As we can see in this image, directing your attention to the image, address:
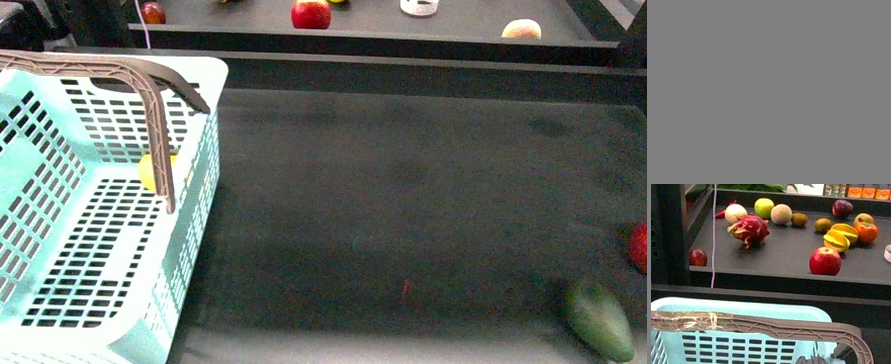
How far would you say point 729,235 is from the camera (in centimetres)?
130.1

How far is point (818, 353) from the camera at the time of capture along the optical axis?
49.6cm

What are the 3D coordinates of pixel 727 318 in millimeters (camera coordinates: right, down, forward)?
(-40, 41, 314)

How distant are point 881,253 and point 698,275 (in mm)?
683

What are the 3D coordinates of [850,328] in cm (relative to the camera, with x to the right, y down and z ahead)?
(7.8, 5.3, 33.1)

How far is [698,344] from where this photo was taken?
56.6 cm

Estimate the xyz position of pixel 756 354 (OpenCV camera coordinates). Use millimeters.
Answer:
(-25, 136, 576)

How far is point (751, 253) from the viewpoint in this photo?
1.183 meters

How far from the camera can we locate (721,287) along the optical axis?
0.919m

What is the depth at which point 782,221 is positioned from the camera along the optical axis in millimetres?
1401

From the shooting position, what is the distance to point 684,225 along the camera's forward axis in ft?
2.676

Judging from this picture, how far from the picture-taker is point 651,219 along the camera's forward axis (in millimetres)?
755

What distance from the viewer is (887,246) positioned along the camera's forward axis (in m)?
1.224
